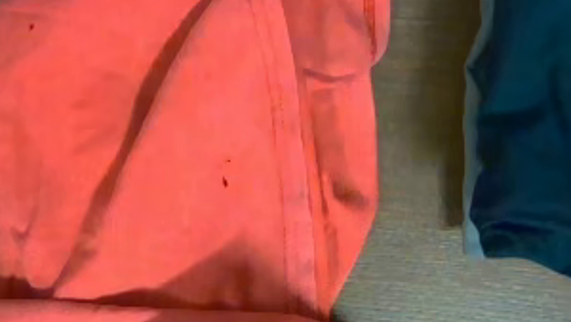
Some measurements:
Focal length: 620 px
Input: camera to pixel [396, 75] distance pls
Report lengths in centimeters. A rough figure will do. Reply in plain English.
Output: 33 cm.
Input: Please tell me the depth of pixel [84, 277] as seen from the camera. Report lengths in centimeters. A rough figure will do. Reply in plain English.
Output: Depth: 31 cm.
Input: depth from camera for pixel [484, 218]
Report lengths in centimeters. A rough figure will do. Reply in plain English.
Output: That's 27 cm.
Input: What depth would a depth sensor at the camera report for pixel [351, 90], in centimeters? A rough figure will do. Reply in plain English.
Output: Approximately 31 cm.
